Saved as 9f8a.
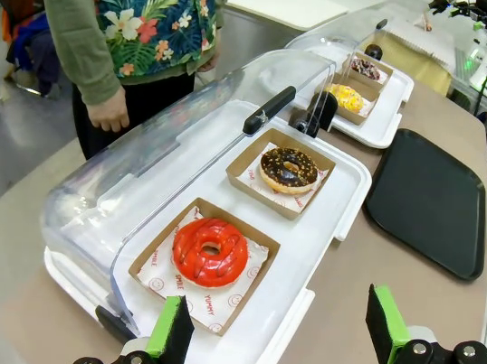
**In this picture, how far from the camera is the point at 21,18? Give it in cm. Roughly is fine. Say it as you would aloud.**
One hundred fifty-seven centimetres.

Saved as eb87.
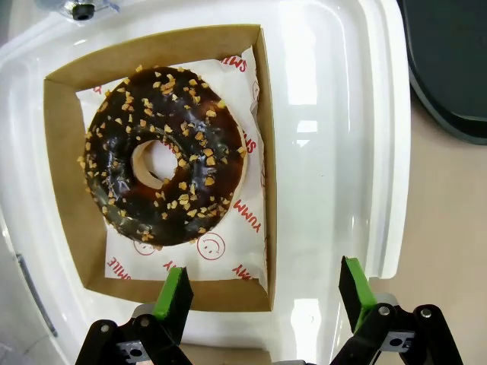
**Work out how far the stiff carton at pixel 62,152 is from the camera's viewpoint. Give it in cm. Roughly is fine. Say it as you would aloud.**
Fifteen centimetres.

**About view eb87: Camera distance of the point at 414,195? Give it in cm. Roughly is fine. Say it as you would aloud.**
Fifteen centimetres.

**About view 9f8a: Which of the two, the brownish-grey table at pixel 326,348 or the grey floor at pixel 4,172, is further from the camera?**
The grey floor.

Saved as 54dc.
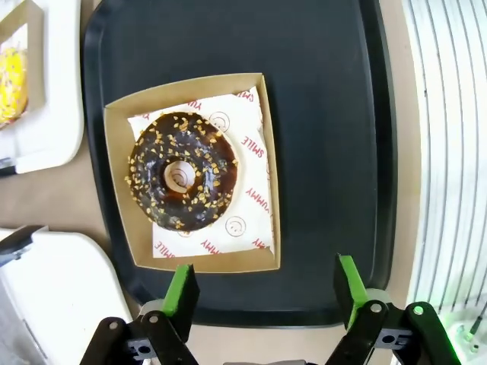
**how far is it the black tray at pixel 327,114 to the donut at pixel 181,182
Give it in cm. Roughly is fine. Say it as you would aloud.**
Thirteen centimetres.

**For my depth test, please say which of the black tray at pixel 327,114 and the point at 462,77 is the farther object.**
The point at 462,77.

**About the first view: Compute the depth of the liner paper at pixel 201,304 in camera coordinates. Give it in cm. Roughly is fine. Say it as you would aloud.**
Thirty-seven centimetres.

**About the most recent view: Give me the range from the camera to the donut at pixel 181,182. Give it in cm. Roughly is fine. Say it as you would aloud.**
Twenty-two centimetres.

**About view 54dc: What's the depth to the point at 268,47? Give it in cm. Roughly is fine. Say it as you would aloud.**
Twenty-one centimetres.

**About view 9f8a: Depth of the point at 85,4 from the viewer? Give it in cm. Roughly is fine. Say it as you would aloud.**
Forty-seven centimetres.

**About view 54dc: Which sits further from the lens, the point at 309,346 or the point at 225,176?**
The point at 309,346.

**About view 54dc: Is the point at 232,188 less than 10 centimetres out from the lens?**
No.

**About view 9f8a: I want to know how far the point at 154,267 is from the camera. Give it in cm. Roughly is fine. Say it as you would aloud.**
Thirty-nine centimetres.

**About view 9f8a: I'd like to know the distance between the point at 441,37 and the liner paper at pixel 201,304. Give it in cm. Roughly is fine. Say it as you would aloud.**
Two hundred twenty centimetres.

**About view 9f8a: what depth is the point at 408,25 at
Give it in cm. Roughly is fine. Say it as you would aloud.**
One hundred sixty-six centimetres.

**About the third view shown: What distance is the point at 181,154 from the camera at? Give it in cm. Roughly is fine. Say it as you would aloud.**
Twenty-one centimetres.

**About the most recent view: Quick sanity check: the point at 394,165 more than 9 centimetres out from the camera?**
Yes.

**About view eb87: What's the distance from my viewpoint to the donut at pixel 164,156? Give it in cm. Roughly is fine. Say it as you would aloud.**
Sixteen centimetres.

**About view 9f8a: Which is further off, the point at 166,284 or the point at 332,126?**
The point at 332,126.

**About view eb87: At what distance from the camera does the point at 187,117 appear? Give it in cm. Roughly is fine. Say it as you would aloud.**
Twelve centimetres.

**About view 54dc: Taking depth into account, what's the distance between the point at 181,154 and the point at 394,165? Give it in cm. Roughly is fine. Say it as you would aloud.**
Seventeen centimetres.

